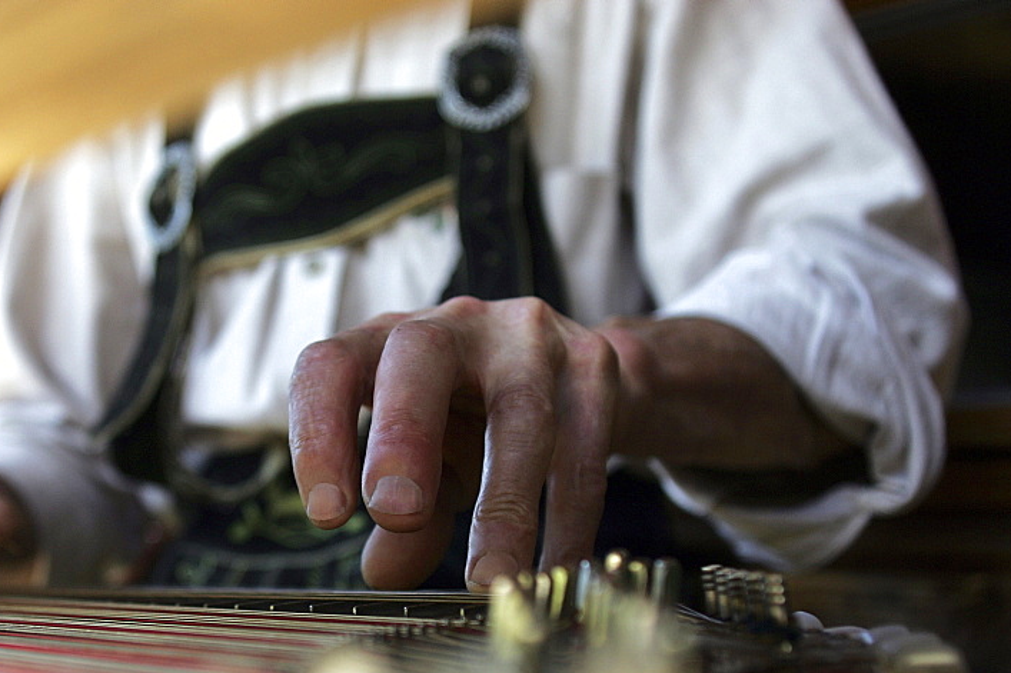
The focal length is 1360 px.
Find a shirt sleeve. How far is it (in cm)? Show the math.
Location: (63, 347)
Edges: (50, 579), (76, 146)
Span in pixels = √((76 - 50)² + (579 - 146)²) = 434 px
Actual span ≈ 33.3 cm
Depth = focal length × actual span / span in pixels = 1360 × 33.3 / 434 = 104.4 cm
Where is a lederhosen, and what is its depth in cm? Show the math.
Location: (316, 212)
Edges: (153, 580), (488, 27)
Span in pixels = √((488 - 153)² + (580 - 27)²) = 647 px
Actual span ≈ 39.3 cm
Depth = focal length × actual span / span in pixels = 1360 × 39.3 / 647 = 82.6 cm
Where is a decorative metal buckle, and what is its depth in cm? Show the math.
Location: (175, 193)
Edges: (160, 253), (183, 142)
Span in pixels = √((183 - 160)² + (253 - 142)²) = 113 px
Actual span ≈ 7.4 cm
Depth = focal length × actual span / span in pixels = 1360 × 7.4 / 113 = 89.1 cm
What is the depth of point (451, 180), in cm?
75.4
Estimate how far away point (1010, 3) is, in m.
0.747
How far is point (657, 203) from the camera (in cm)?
77.4
